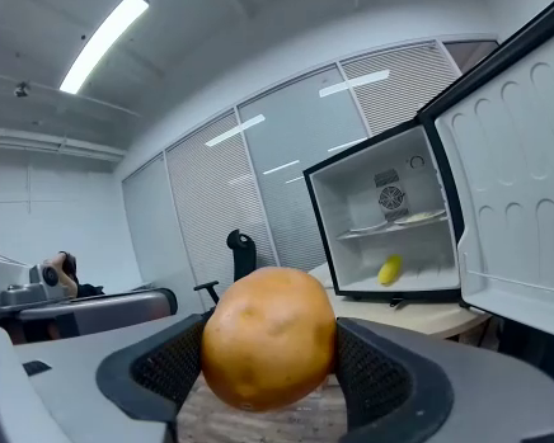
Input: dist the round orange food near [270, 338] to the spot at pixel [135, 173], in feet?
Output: 10.5 ft
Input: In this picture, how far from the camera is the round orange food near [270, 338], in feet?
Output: 0.2 ft
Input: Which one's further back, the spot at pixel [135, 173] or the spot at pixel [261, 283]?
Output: the spot at pixel [135, 173]
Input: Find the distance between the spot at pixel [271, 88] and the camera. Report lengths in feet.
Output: 5.5 ft
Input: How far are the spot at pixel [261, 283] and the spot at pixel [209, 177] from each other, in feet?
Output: 6.7 ft
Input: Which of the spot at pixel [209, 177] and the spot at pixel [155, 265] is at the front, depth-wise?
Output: the spot at pixel [209, 177]
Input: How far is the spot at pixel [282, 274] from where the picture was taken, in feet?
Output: 0.3 ft
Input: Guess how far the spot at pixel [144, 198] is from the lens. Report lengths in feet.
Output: 7.6 ft
